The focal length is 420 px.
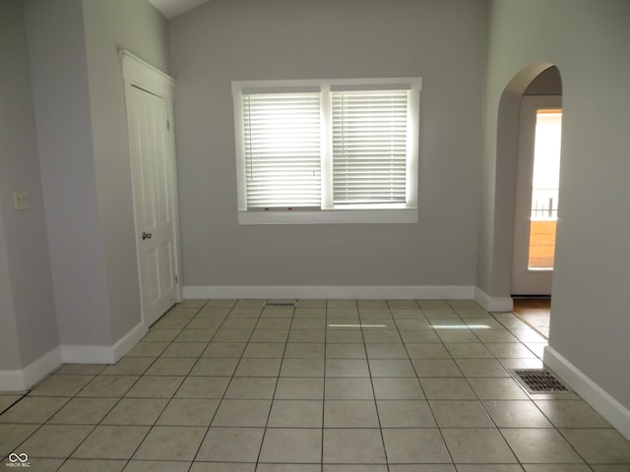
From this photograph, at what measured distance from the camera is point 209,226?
4652mm

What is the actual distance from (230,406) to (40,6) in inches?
116

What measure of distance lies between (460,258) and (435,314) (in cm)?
77

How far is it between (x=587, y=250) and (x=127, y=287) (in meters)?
3.35

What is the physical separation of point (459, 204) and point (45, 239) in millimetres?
3802

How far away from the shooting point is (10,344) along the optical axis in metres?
2.77

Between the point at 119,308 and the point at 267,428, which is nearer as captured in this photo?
the point at 267,428

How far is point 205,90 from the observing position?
4.43m

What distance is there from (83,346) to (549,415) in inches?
127

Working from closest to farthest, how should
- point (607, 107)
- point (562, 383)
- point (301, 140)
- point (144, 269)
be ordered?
point (607, 107) → point (562, 383) → point (144, 269) → point (301, 140)

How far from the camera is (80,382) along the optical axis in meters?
2.94

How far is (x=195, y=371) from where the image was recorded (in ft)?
10.1

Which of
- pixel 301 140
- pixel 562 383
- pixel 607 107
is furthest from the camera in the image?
pixel 301 140

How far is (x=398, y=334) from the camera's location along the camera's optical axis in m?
3.70

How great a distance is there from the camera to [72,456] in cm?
217

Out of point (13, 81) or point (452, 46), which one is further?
point (452, 46)

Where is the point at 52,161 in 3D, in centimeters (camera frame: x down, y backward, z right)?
(-53, -298, -187)

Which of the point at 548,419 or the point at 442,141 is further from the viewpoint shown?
the point at 442,141

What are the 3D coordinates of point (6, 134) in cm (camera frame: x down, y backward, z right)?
(-65, -268, -197)

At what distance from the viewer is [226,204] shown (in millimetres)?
4609

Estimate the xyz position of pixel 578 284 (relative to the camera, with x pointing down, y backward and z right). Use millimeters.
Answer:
(313, -2688, 1689)

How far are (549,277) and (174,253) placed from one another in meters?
4.15

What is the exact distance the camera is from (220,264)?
4.71 m
